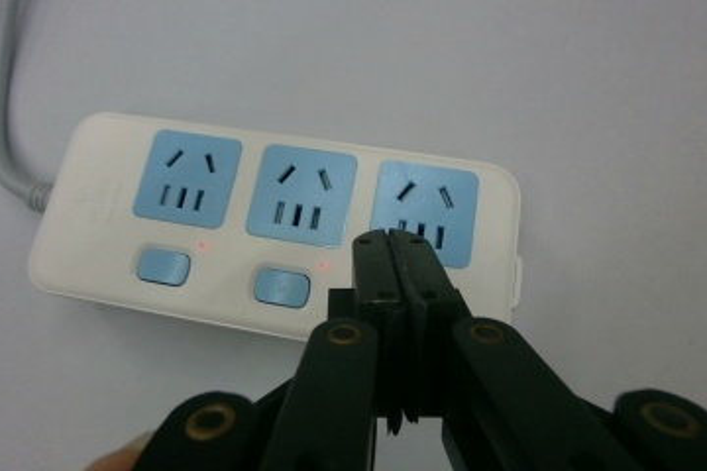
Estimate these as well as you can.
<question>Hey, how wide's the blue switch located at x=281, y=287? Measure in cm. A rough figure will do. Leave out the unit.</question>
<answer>1</answer>
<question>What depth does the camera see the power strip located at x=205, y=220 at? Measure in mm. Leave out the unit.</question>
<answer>149</answer>
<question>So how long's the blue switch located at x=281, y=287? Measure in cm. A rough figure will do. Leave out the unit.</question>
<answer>2</answer>
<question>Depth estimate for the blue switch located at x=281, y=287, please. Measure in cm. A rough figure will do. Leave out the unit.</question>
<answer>14</answer>
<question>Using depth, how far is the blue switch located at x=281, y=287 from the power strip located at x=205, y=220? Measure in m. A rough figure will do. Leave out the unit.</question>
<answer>0.04</answer>
